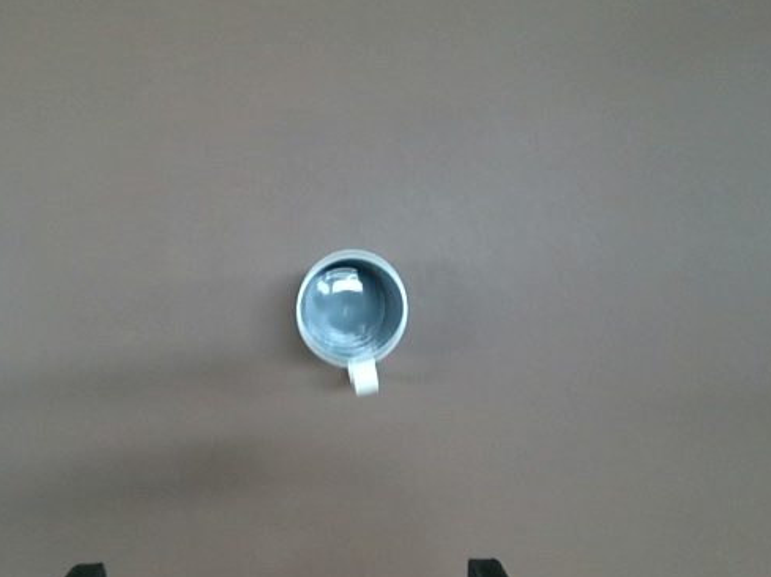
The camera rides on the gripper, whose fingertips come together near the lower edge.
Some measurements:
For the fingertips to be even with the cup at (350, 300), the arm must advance 35.8 centimetres.
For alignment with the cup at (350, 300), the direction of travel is right.
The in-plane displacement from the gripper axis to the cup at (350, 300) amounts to 3.3 centimetres to the right and 6.0 centimetres up.
